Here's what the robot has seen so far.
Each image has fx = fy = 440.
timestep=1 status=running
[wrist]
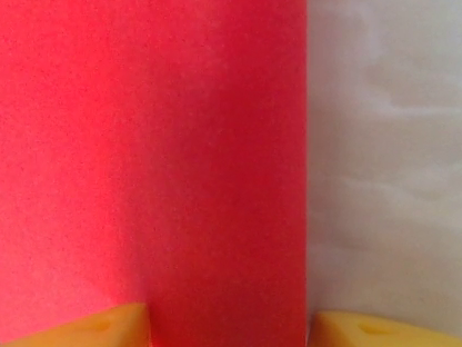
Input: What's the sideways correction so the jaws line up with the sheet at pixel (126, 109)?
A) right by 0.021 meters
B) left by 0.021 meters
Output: B
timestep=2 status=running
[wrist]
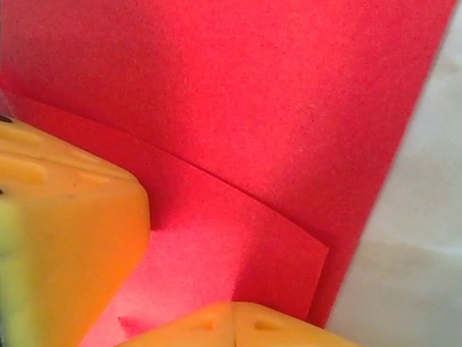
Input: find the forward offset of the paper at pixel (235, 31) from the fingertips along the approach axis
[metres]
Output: 0.009 meters
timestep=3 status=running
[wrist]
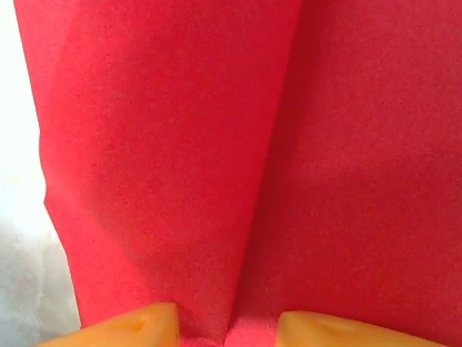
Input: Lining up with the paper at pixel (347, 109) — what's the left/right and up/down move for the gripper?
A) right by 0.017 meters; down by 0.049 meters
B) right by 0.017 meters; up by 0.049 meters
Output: B
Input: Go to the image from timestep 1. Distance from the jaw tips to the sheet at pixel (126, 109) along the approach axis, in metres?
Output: 0.010 meters
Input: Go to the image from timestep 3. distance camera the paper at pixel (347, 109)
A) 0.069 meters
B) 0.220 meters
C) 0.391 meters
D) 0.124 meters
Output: A
